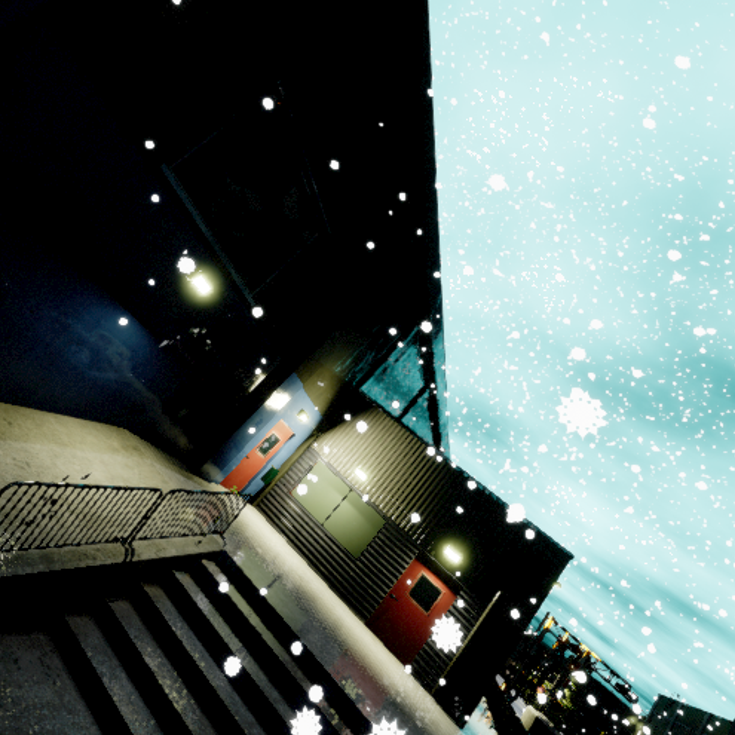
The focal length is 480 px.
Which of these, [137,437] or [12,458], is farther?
[137,437]

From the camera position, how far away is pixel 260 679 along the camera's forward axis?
685 centimetres

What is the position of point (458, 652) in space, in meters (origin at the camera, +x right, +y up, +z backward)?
(2.34, -7.34, -12.93)

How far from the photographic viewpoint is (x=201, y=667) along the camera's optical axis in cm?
642

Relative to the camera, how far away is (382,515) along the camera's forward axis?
1493 cm

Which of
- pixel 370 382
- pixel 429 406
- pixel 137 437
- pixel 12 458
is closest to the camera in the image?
pixel 12 458

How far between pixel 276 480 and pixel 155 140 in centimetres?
1130

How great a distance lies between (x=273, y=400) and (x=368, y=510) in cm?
494

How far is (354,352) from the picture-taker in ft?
50.3

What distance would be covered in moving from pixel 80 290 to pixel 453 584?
11.9 m

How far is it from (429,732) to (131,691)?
241 inches

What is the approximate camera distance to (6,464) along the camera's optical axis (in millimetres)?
6409

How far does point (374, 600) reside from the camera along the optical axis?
1391cm

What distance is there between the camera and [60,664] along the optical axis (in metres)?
5.65

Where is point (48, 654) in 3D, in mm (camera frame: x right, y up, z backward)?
(-3607, -3231, -5630)

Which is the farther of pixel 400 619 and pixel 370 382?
pixel 370 382

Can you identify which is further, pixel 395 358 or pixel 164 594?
pixel 395 358

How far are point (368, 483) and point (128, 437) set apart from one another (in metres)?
7.80

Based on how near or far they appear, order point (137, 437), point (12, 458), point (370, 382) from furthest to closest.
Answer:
point (370, 382)
point (137, 437)
point (12, 458)

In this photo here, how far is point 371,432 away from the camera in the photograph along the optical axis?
52.8 ft

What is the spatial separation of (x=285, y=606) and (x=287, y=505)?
22.9 ft

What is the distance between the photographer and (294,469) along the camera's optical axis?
1595 centimetres

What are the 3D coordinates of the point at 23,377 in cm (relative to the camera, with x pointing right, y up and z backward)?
(-551, -17, -761)
